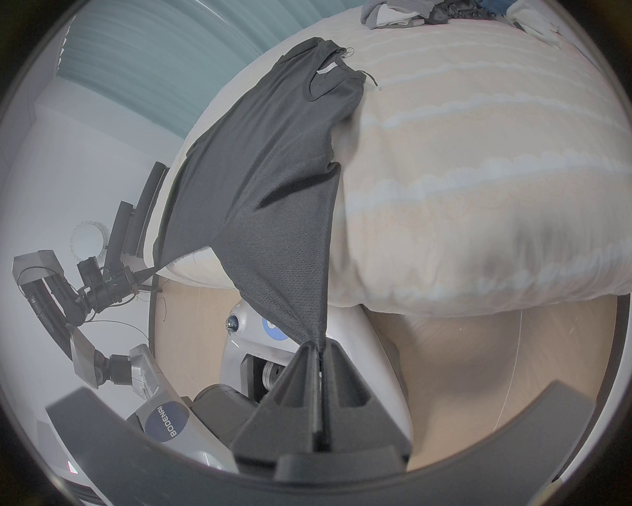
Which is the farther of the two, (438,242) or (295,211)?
(295,211)

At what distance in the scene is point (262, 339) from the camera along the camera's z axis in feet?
1.124

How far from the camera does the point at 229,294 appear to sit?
0.873 m

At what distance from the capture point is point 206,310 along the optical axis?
96.9cm

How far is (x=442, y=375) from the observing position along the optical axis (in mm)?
329

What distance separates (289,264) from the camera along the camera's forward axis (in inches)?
4.89

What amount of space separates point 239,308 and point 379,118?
0.461 meters

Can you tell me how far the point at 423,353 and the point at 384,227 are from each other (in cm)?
46.6

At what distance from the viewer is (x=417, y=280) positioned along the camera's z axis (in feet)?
0.338

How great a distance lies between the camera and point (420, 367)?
368mm

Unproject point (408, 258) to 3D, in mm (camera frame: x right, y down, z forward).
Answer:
(60, 4, 101)

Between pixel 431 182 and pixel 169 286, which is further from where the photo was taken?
pixel 169 286

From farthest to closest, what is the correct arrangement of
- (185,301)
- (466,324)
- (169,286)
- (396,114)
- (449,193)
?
(169,286), (185,301), (466,324), (396,114), (449,193)

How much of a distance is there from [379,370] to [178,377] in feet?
6.091

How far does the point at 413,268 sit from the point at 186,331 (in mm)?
1595

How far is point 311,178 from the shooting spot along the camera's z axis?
0.135 m

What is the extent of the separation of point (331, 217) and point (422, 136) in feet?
0.325

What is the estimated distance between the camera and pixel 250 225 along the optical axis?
6.24 inches

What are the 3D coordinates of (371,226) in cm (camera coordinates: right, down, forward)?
(3.8, -1.8, 11.3)

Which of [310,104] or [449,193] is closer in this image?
[449,193]

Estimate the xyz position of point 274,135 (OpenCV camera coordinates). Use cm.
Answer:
(-5.2, -14.6, 18.5)

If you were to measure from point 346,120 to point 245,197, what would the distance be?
5.26 inches

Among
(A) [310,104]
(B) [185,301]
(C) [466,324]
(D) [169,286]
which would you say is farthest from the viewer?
(D) [169,286]
